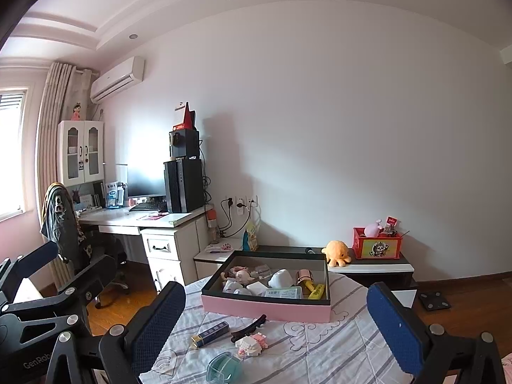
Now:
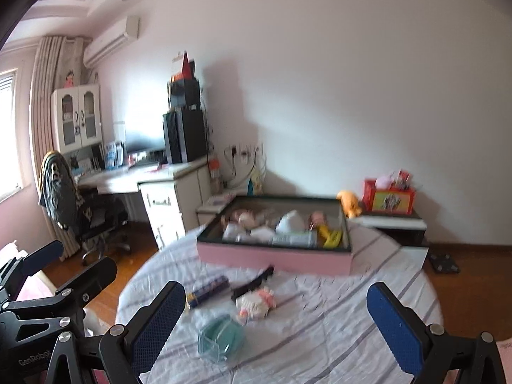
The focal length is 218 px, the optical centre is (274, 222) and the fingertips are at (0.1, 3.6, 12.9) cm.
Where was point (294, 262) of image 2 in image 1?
[283, 312]
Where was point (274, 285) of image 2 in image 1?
[266, 331]
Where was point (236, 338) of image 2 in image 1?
[236, 370]
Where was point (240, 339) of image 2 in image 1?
[239, 371]
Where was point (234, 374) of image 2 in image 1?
out of view
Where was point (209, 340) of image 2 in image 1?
[216, 370]
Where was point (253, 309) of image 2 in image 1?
[249, 349]
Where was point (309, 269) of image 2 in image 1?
[295, 317]
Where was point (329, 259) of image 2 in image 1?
[312, 309]
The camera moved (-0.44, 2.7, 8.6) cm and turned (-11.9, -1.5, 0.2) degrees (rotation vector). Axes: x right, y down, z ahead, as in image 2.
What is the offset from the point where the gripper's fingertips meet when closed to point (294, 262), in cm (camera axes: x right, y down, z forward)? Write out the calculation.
In image 1: (283, 312)
Lens distortion: small
Corrected for the turn = (283, 312) rotated by (11.9, 1.5, -0.2) degrees = (288, 263)
Disparity in x = 288 − 294 = -6 px, too small to triangulate
Depth ≈ 36.7 cm
Right of the camera ≈ 3.4 cm
Down from the camera ≈ 6.9 cm
From the fingertips = (right, down, depth) − fingertips = (3.4, 6.9, 36.7) − (0.1, 3.6, 12.9) = (3.3, 3.3, 23.8) cm
Between the fingers? no
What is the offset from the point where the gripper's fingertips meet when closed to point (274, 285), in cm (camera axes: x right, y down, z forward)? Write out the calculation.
In image 1: (266, 331)
Lens distortion: small
Corrected for the turn = (266, 331) rotated by (11.9, 1.5, -0.2) degrees = (272, 279)
Disparity in y = 279 − 285 = -6 px, too small to triangulate
Depth ≈ 35.1 cm
Right of the camera ≈ 0.1 cm
Down from the camera ≈ 10.5 cm
From the fingertips = (right, down, depth) − fingertips = (0.1, 10.5, 35.1) − (0.1, 3.6, 12.9) = (0.0, 6.9, 22.2) cm
Between the fingers? no
